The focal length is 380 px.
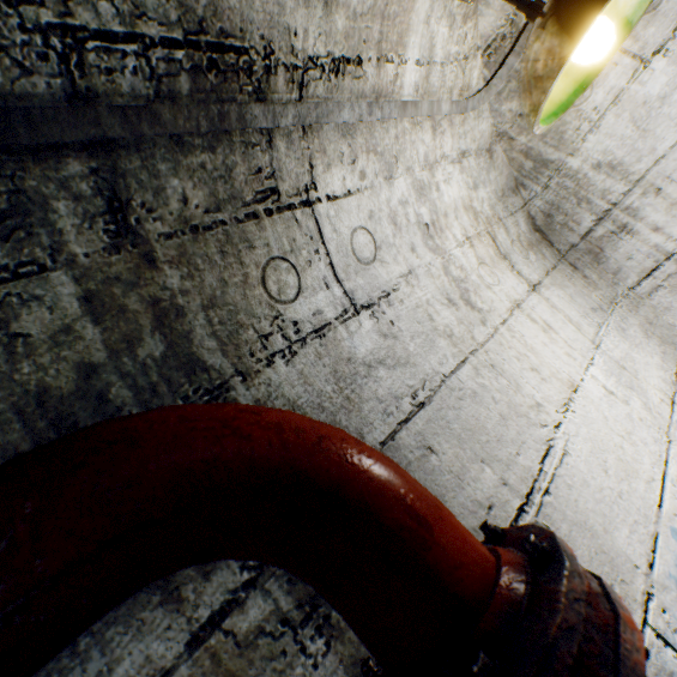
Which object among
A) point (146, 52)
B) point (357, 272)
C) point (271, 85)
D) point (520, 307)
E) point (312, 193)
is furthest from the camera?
point (520, 307)

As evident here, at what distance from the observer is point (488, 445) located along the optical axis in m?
1.05

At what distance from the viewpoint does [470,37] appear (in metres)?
1.39

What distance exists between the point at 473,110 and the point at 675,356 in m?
1.41

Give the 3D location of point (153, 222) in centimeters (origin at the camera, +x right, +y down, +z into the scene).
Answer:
(-35, -22, 72)

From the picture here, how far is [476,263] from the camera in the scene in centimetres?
154

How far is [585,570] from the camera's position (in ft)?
1.75

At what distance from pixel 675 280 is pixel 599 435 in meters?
1.15

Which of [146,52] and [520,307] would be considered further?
[520,307]

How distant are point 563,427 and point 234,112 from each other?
1254 millimetres

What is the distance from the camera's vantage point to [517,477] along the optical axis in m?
1.02

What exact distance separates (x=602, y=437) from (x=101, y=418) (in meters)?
1.39

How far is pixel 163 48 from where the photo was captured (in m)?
0.66

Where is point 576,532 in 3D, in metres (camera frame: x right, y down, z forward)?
(0.60, 0.48, 0.98)

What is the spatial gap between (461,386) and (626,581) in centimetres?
58

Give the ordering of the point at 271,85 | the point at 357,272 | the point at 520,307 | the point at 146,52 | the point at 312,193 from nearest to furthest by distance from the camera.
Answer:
1. the point at 146,52
2. the point at 271,85
3. the point at 312,193
4. the point at 357,272
5. the point at 520,307

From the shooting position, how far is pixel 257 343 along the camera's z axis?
2.80 feet

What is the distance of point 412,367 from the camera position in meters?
1.10

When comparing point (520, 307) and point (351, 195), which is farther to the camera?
point (520, 307)

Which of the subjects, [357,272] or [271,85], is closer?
[271,85]

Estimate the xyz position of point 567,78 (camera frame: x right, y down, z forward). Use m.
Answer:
(0.74, -0.85, 1.26)

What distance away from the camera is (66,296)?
0.62m

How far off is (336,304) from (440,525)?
621mm
